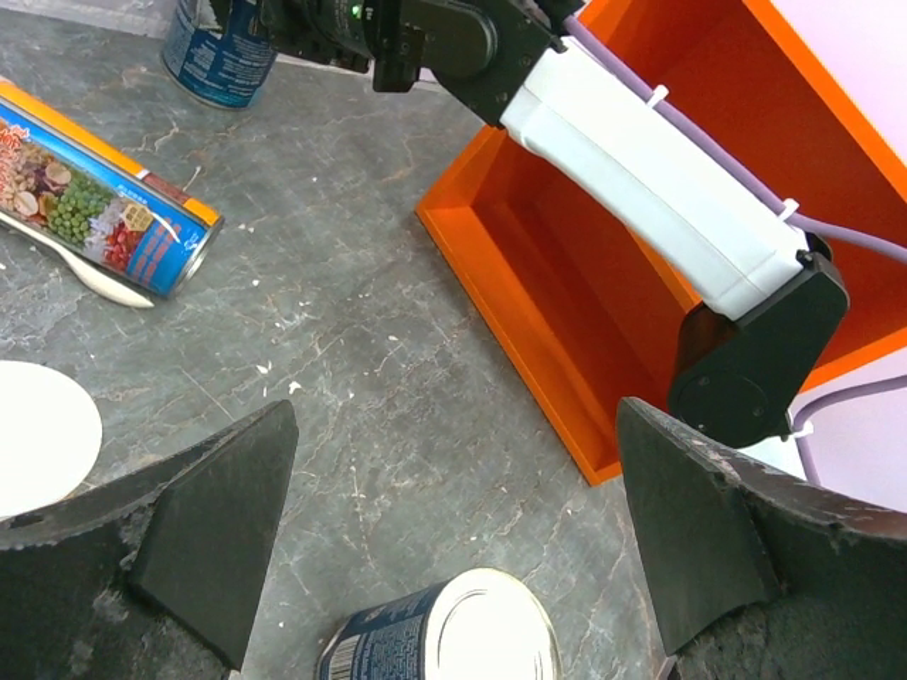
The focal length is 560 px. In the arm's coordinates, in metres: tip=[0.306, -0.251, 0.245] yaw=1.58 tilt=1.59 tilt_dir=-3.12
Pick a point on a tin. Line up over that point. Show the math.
Tin: pixel (476, 626)
Where the gripper would land: (201, 609)
Error right in the image ≈ 0.105 m
Error up in the image ≈ -0.015 m
Image right, in the arm's axes = (cos(yaw), sin(yaw)) = (cos(1.58), sin(1.58)) = (-0.009, 1.000)
Image up, in the arm's axes = (-sin(yaw), cos(yaw)) = (-1.000, -0.009)
Move = error right × image right + error up × image up = 0.105 × (-0.009, 1.000) + (-0.015) × (-1.000, -0.009) = (0.014, 0.105) m
Goal = tip + move = (0.306, -0.251) + (0.014, 0.105) = (0.320, -0.146) m
Distance to move = √(0.014² + 0.105²) = 0.106 m
Lined up before moving (within 0.02 m)? 0.106 ≥ 0.02, so no
